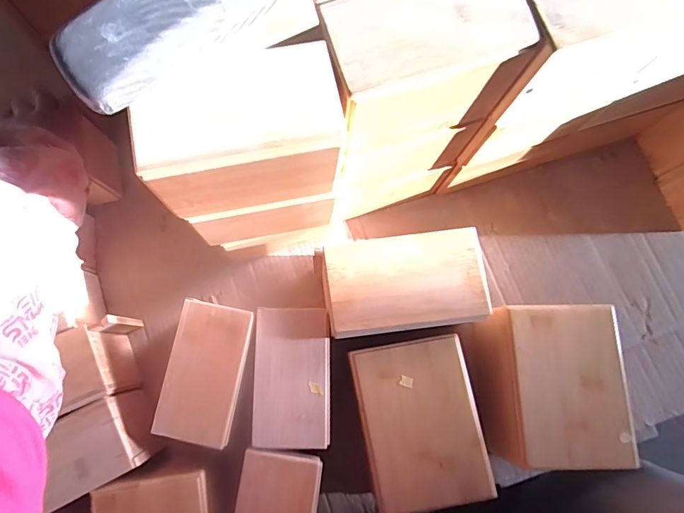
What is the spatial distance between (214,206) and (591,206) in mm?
522

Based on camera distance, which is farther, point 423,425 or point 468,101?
point 423,425

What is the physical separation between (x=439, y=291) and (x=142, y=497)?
0.372 metres

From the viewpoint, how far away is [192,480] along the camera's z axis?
1.392 ft

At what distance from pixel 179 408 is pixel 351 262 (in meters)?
0.238

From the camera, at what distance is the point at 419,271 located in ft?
1.516

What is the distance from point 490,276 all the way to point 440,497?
0.933 feet

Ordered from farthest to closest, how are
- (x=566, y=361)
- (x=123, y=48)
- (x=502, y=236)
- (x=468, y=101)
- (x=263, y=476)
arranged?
(x=502, y=236) > (x=566, y=361) > (x=263, y=476) > (x=468, y=101) > (x=123, y=48)

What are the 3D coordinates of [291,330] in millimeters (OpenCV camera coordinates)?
(-56, 81, 460)

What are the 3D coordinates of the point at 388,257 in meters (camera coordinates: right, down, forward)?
(0.049, 0.001, 0.469)

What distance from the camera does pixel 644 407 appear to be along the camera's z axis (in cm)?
56.6

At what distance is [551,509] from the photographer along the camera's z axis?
574mm

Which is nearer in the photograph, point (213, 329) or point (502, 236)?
point (213, 329)

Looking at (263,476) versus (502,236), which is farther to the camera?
(502,236)

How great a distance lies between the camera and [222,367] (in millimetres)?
443

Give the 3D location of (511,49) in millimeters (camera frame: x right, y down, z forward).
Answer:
(118, -146, 317)

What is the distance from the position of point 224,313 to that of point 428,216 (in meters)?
0.309

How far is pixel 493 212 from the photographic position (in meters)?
0.615

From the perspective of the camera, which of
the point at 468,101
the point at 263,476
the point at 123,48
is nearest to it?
the point at 123,48

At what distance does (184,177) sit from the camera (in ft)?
0.951

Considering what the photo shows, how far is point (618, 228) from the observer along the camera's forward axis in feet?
2.019

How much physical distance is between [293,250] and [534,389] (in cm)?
32.6

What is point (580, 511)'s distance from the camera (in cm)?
53.2
